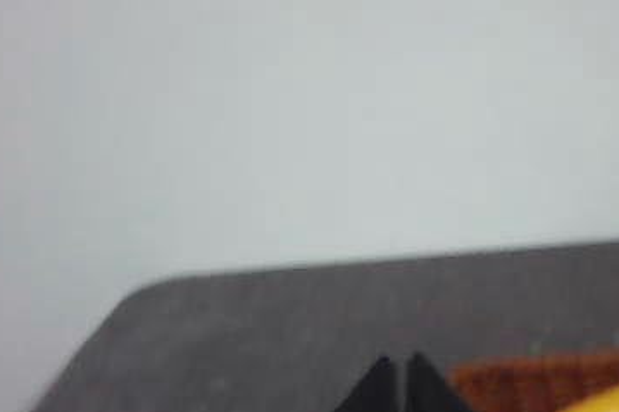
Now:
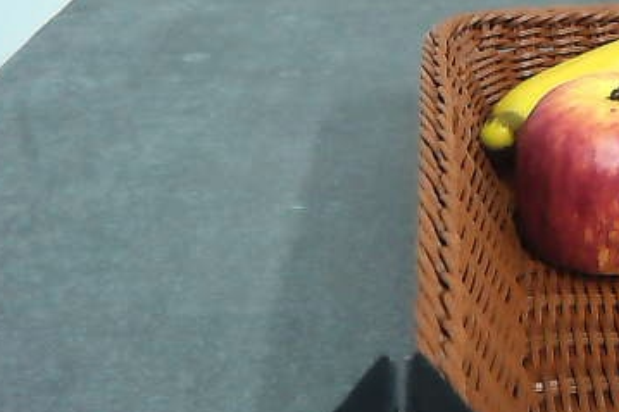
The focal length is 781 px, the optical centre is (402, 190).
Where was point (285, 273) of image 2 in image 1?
out of view
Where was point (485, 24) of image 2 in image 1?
[485, 377]
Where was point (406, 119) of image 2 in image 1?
out of view
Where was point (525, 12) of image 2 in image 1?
[519, 361]
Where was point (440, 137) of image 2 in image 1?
out of view
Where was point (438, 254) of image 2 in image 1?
out of view
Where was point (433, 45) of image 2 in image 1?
hidden
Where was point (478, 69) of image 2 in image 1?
out of view
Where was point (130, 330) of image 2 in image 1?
out of view
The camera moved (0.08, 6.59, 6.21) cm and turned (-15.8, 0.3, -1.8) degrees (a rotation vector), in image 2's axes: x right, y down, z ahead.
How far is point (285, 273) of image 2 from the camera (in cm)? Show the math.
Same point in image 1: out of view, so can't triangulate
Depth ≈ 33.1 cm
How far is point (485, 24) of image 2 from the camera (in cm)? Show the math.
Same point in image 1: (485, 377)
Lens distortion: small
Without the rotation = (485, 377) rotated by (15.8, -0.3, 1.8) degrees = (476, 161)
Parallax in y = 161 - 24 = 137 px
Pixels from centre = 161 - 190 = -29 px
Depth = (focal length * move down - pixels from centre * move ahead) / parallax = (781 * 6.59 - (-29) * 6.21) / 137 = (5146.79 - (-180.09)) / 137 = 5326.88 / 137 = 38.9 cm
